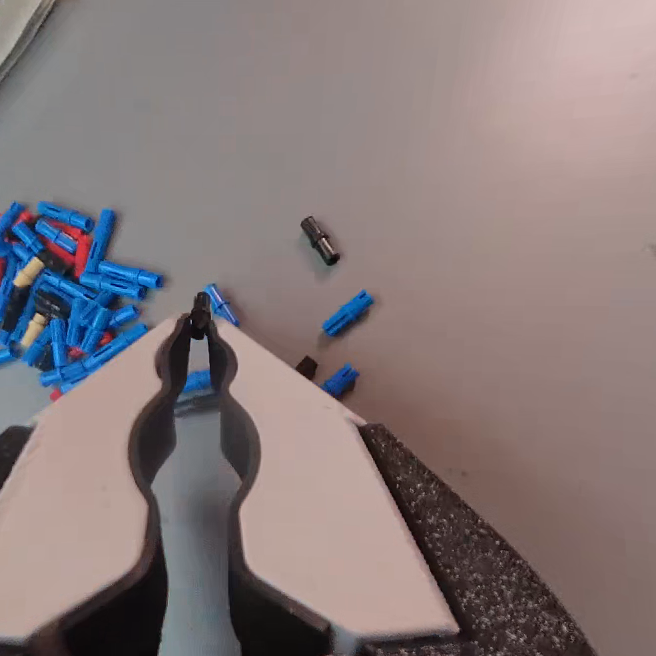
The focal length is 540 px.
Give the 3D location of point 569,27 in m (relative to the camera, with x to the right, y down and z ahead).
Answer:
(0.066, -0.085, 0.185)

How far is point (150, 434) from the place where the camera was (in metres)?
0.093

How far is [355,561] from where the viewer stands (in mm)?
72

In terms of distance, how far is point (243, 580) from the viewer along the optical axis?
0.068m

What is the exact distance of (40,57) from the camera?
21.6 cm

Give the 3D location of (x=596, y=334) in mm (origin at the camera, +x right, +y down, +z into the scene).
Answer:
(64, 3, 154)

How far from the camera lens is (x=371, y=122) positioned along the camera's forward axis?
0.603 ft

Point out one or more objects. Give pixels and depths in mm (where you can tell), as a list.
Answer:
- grey counter (471,86): 183 mm
- loose black pin (320,240): 167 mm
- small black pin (200,309)

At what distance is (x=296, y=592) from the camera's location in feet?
0.217

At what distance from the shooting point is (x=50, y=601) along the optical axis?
58 millimetres

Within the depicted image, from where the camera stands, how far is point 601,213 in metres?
0.165
